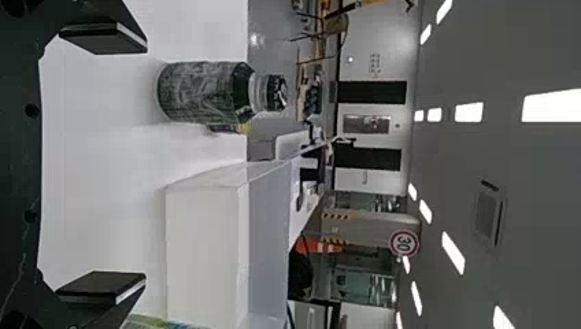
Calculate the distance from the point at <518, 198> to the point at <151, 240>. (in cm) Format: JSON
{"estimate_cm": 385}

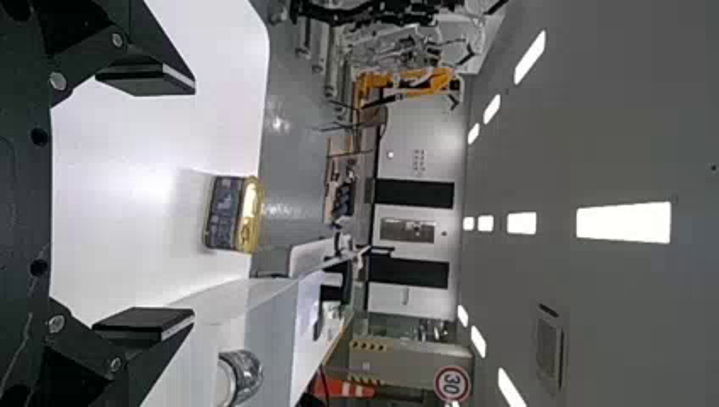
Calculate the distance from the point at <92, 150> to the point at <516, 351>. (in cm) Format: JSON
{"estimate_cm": 539}

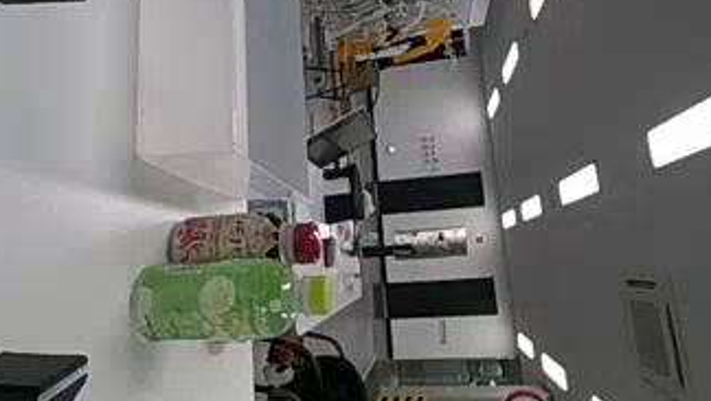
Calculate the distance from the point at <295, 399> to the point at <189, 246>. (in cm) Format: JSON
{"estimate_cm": 135}

